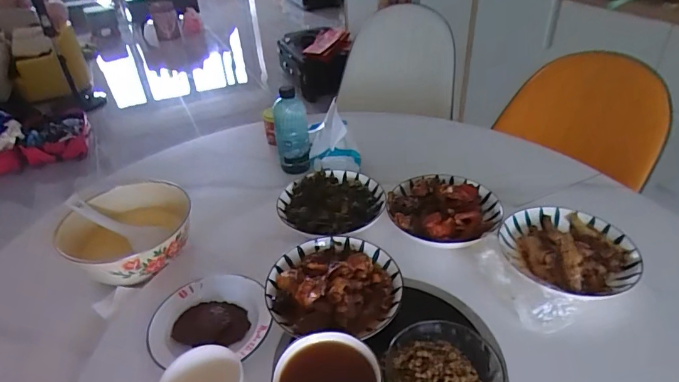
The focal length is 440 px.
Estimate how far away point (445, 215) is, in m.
0.687
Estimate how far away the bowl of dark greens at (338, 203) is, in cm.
74.5
